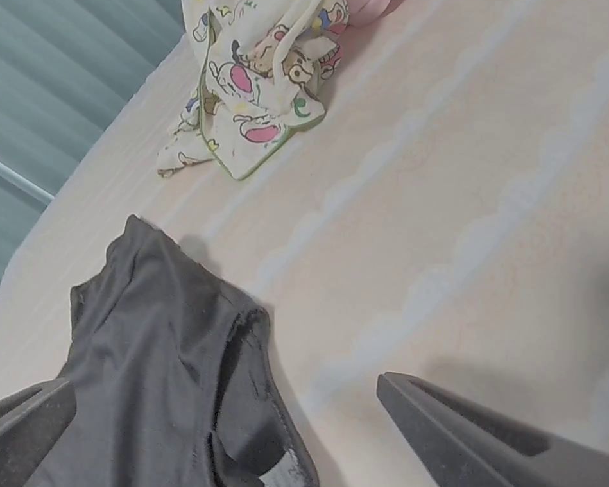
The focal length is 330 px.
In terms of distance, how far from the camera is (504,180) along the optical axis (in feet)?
0.470

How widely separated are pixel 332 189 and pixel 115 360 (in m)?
0.206

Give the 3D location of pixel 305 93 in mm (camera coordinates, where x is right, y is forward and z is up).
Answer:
(4, 239, 112)

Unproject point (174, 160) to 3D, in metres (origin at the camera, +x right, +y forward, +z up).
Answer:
(-0.137, 0.330, 0.090)

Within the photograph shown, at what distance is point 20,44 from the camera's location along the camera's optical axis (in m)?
0.908

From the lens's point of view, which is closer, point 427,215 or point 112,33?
point 427,215

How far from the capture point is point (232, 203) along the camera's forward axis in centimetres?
26.0

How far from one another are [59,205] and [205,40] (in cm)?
90.9

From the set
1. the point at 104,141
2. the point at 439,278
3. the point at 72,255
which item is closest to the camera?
the point at 439,278

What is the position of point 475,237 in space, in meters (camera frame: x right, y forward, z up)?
(0.073, 0.141, 0.002)

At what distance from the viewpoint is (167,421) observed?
0.178m

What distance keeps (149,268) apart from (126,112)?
2.982ft

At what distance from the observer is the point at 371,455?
12.1 centimetres

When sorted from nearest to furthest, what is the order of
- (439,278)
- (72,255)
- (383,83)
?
(439,278) → (383,83) → (72,255)

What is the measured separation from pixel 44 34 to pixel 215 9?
1.344 meters

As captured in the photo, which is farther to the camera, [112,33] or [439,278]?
[112,33]

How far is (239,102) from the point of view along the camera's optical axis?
0.283 m

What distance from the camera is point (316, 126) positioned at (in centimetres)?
24.5

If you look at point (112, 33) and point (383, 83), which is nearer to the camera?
point (383, 83)

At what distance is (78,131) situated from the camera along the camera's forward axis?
1.258m

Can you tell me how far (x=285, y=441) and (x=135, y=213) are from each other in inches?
13.57

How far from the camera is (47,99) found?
1.104m

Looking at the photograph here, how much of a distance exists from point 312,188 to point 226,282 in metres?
0.083
